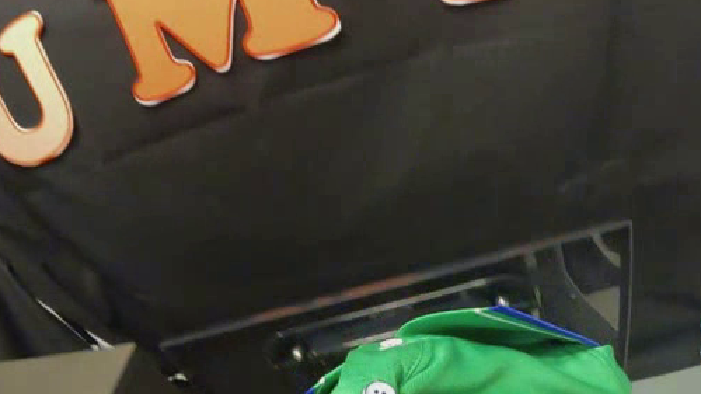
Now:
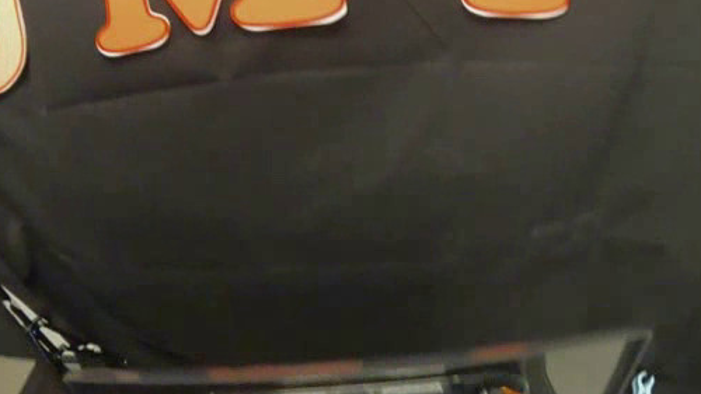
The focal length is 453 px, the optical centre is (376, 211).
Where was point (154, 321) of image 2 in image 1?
[239, 337]
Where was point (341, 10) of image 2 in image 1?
[336, 26]
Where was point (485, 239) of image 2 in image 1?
[521, 203]
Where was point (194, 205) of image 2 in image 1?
[253, 220]
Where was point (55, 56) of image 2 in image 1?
[98, 114]
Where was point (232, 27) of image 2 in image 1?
[248, 59]
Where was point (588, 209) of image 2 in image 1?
[607, 159]
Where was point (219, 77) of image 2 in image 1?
[247, 105]
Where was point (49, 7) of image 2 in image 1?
[81, 71]
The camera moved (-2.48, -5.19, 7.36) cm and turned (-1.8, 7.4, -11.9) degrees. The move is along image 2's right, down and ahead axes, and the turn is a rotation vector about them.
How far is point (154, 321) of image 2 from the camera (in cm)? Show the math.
Match in image 1: (239, 337)
Lens distortion: too large to triangulate
Depth by eye ≈ 85.3 cm
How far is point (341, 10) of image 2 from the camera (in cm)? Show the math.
Match in image 1: (336, 26)
Lens distortion: too large to triangulate
Depth by eye ≈ 56.1 cm
